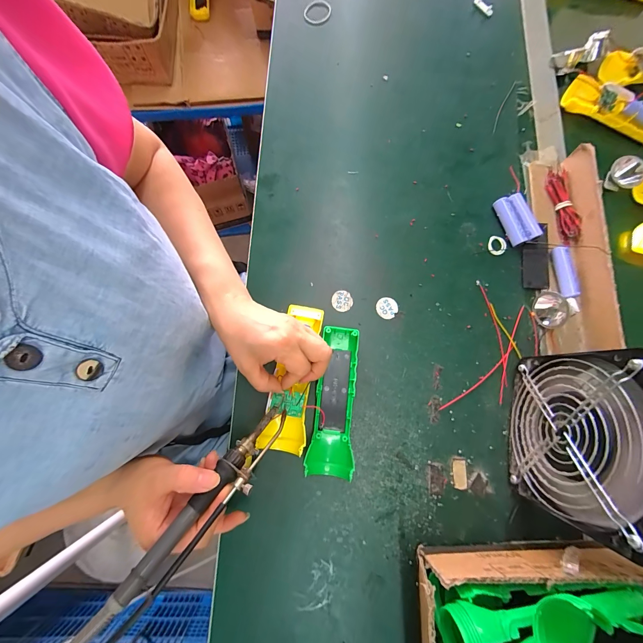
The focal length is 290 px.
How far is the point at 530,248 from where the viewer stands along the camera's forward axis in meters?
0.382

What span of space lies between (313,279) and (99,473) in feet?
0.902

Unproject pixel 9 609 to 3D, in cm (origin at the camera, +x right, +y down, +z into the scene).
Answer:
(-56.0, 51.7, 52.6)

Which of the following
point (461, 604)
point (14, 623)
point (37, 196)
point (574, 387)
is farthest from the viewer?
point (14, 623)

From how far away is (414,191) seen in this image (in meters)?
0.404

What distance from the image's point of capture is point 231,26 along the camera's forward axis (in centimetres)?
67.2

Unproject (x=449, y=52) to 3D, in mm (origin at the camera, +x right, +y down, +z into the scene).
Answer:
(198, -417, 455)

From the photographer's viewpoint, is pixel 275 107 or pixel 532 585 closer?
pixel 532 585

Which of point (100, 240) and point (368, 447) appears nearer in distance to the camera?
point (100, 240)

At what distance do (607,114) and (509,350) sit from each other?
38.0 cm

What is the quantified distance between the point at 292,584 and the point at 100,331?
1.038ft

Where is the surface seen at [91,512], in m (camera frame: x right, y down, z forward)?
(-0.205, 0.171, 0.262)

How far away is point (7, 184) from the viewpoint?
0.147m

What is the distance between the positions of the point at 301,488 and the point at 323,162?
0.416 m

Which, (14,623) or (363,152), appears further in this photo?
(14,623)

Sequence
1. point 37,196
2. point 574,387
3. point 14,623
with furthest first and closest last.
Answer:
point 14,623 → point 574,387 → point 37,196

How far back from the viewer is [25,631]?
745 millimetres

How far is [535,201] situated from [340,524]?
487mm

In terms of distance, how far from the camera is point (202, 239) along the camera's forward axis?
1.001 feet

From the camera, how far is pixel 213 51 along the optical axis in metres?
0.659

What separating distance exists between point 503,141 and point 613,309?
27.2 centimetres

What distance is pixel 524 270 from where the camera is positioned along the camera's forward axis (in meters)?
0.380

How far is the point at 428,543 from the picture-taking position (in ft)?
1.041
